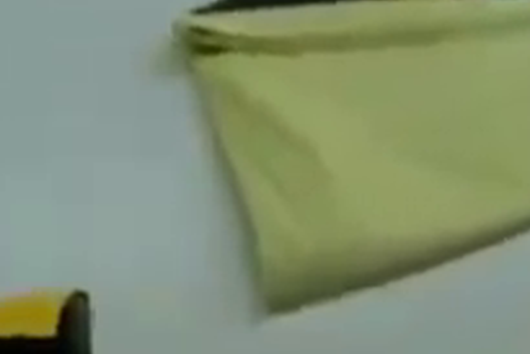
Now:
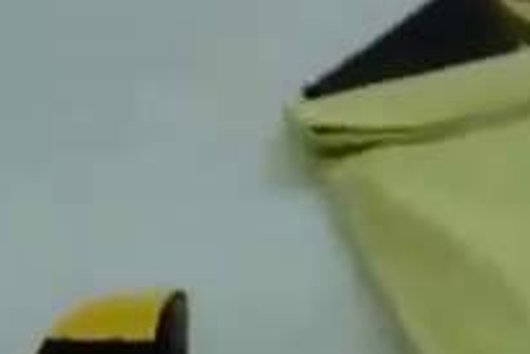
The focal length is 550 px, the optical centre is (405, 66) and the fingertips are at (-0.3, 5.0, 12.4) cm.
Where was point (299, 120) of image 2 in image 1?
[182, 25]
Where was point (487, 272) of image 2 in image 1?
[313, 158]
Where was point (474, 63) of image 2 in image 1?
[319, 5]
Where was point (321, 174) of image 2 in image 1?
[194, 65]
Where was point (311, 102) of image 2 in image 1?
[193, 16]
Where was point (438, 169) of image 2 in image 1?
[283, 77]
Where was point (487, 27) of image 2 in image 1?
out of view
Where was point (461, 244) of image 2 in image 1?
[295, 135]
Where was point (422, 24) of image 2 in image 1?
out of view
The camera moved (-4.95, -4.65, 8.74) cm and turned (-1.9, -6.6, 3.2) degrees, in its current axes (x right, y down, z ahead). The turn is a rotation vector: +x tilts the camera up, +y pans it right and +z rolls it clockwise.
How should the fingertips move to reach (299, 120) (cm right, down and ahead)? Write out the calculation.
Match in image 1: (182, 25)
Lens distortion: large, but it has little effect on this depth
Corrected for the turn = (182, 25) rotated by (1.9, 6.6, -3.2) degrees = (250, 19)
Parallax in y = 19 - 120 = -101 px
Pixels from centre = 19 - 66 = -47 px
Depth = (focal length * move down - pixels from centre * move ahead) / parallax = (550 * (-4.65) - (-47) * 8.74) / (-101) = (-2557.5 - (-410.78)) / (-101) = -2146.72 / (-101) = 21.3 cm
Right of the camera = (x - centre x) * depth / focal length = (299 - 405) * 21.3 / 550 = -4.1 cm
Down from the camera = (y - centre y) * depth / focal length = (120 - 66) * 21.3 / 550 = 2.1 cm
From the fingertips = (right, down, depth) - fingertips = (-4.1, 2.1, 21.3) - (-0.3, 5.0, 12.4) = (-3.8, -2.9, 8.9) cm
Between the fingers? no
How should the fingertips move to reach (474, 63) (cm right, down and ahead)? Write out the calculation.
Match in image 1: (319, 5)
Lens distortion: small
Corrected for the turn = (319, 5) rotated by (1.9, 6.6, -3.2) degrees = (379, -10)
Parallax in x = 379 - 474 = -95 px
Pixels from centre = 379 - 405 = -26 px
Depth = (focal length * move right - pixels from centre * move ahead) / parallax = (550 * (-4.95) - (-26) * 8.74) / (-95) = (-2722.5 - (-227.24)) / (-95) = -2495.26 / (-95) = 26.3 cm
Right of the camera = (x - centre x) * depth / focal length = (474 - 405) * 26.3 / 550 = 3.3 cm
Down from the camera = (y - centre y) * depth / focal length = (63 - 66) * 26.3 / 550 = -0.1 cm
From the fingertips = (right, down, depth) - fingertips = (3.3, -0.1, 26.3) - (-0.3, 5.0, 12.4) = (3.6, -5.1, 13.9) cm
Between the fingers? no
